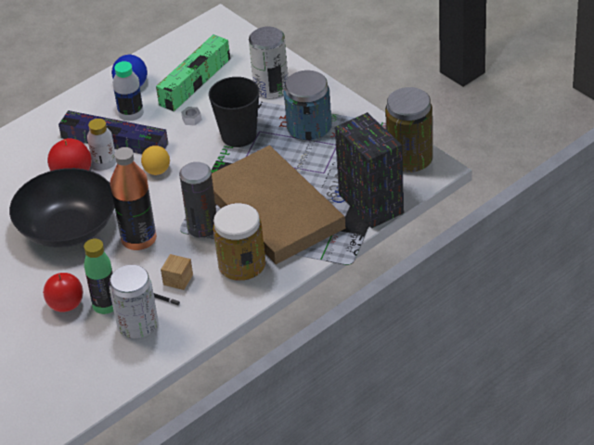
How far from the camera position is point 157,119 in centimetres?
313.2

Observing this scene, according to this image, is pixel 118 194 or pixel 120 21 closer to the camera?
pixel 118 194

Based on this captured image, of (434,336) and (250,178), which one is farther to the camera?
(250,178)

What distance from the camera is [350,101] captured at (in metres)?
3.134

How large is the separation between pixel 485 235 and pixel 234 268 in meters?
0.567

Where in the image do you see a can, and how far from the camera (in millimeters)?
(198,198), 2828 millimeters

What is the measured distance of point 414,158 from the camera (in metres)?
2.952

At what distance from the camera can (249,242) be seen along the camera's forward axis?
2.759 m

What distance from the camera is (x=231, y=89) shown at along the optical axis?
10.026 ft

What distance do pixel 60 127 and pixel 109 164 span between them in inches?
5.00

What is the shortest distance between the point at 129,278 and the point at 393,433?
0.505m

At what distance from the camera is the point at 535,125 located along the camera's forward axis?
166.63 inches

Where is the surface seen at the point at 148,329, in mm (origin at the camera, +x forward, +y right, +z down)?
(2731, -237, 171)

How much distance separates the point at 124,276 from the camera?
2690 millimetres

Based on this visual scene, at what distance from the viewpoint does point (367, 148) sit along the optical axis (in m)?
2.800

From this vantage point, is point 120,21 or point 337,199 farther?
point 120,21

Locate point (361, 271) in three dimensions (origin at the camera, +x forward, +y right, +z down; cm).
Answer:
(390.8, 14.7, 11.1)

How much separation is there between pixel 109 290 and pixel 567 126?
6.021ft
